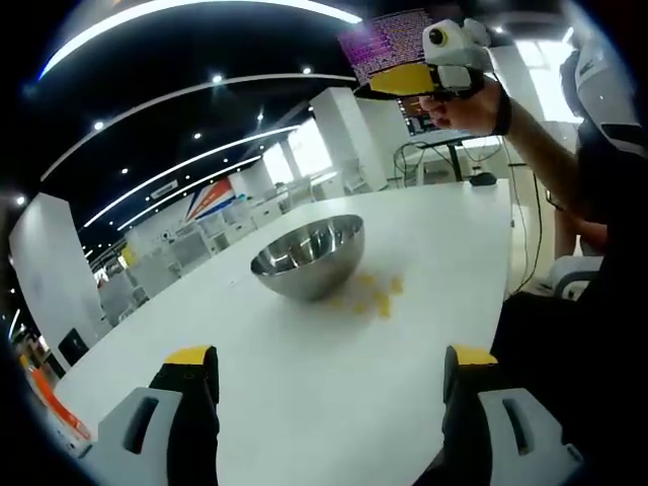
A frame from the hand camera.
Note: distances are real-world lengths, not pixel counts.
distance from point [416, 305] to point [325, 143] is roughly 447 centimetres
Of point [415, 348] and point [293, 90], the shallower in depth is point [415, 348].
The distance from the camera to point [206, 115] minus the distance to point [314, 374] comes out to 266 centimetres.
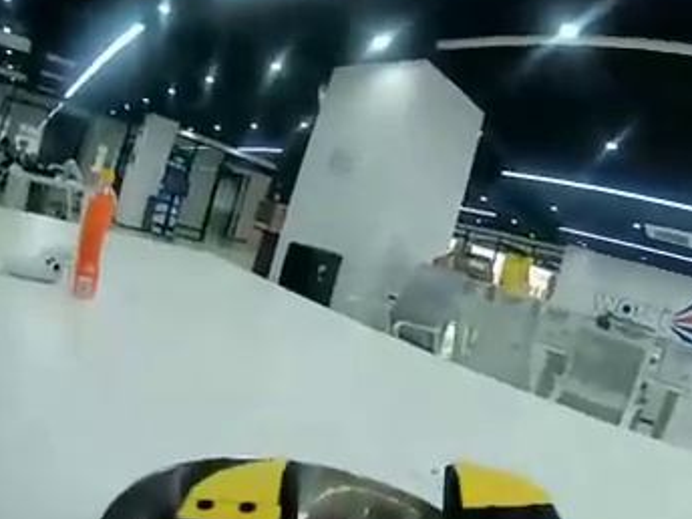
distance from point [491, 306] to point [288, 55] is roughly 324 centimetres
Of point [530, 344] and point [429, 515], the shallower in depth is point [429, 515].
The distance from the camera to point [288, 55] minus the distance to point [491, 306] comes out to 176 centimetres.
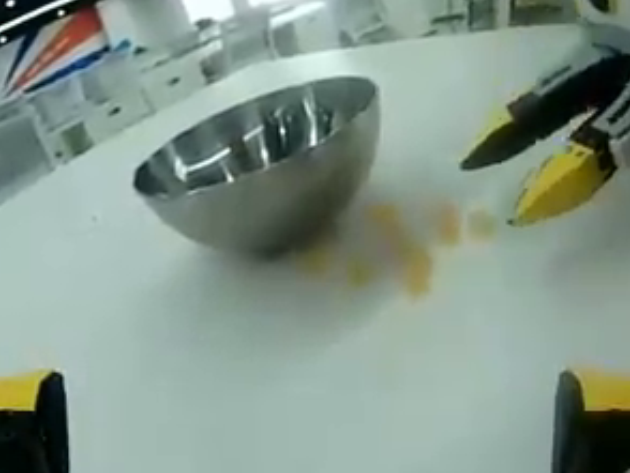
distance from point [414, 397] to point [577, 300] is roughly 9 centimetres
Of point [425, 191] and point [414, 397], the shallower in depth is point [414, 397].
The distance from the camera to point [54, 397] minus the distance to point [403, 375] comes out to -11 centimetres.
